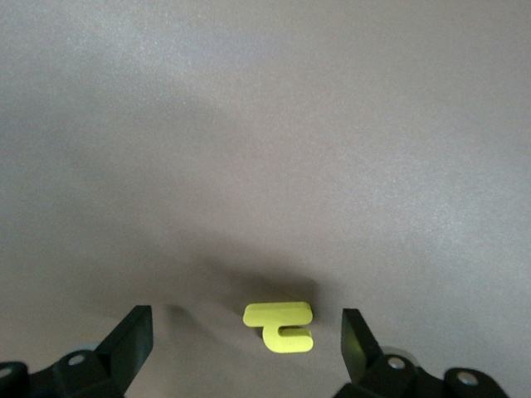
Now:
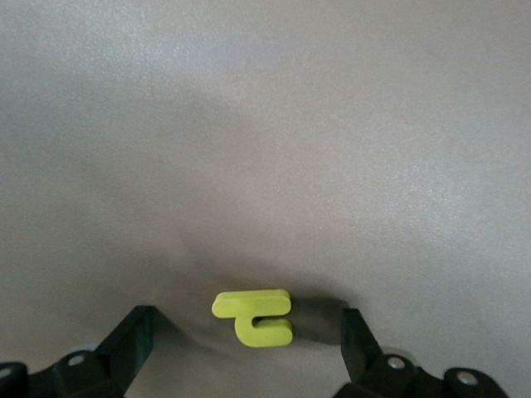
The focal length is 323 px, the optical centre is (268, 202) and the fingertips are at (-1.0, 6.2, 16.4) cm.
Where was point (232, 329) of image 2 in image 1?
[259, 336]
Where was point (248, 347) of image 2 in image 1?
[272, 352]
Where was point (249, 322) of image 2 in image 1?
[275, 331]
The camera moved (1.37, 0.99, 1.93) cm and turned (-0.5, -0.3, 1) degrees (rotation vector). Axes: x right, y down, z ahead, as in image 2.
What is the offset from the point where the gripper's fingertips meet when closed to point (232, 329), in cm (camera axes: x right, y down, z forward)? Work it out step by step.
Same point in image 1: (259, 336)
Lens distortion: small
Corrected for the turn = (259, 336) rotated by (0.5, 0.3, -1) degrees = (263, 333)
Parallax in x = 263 - 232 = 31 px
Pixels from centre = 263 - 268 = -5 px
Depth = (focal length * move right - pixels from centre * move ahead) / parallax = (323 * 1.37 - (-5) * 1.93) / 31 = (442.51 - (-9.65)) / 31 = 452.16 / 31 = 14.6 cm
Right of the camera = (x - centre x) * depth / focal length = (232 - 268) * 14.6 / 323 = -1.6 cm
Down from the camera = (y - centre y) * depth / focal length = (329 - 202) * 14.6 / 323 = 5.7 cm
Offset = (right, down, depth) - fingertips = (-1.6, 5.7, 14.6) - (-1.0, 6.2, 16.4) = (-0.6, -0.5, -1.8) cm
Would closing now pinch that exact spot? yes
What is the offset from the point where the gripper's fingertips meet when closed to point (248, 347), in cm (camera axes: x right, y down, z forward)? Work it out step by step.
Same point in image 1: (272, 352)
Lens distortion: small
Corrected for the turn = (272, 352) rotated by (0.5, 0.3, -1) degrees = (276, 348)
Parallax in x = 276 - 248 = 28 px
Pixels from centre = 276 - 268 = 8 px
Depth = (focal length * move right - pixels from centre * move ahead) / parallax = (323 * 1.37 - 8 * 1.93) / 28 = (442.51 - 15.44) / 28 = 427.07 / 28 = 15.3 cm
Right of the camera = (x - centre x) * depth / focal length = (248 - 268) * 15.3 / 323 = -0.9 cm
Down from the camera = (y - centre y) * depth / focal length = (347 - 202) * 15.3 / 323 = 6.9 cm
Offset = (right, down, depth) - fingertips = (-0.9, 6.9, 15.3) - (-1.0, 6.2, 16.4) = (0.1, 0.7, -1.1) cm
Would closing now pinch that exact spot? yes
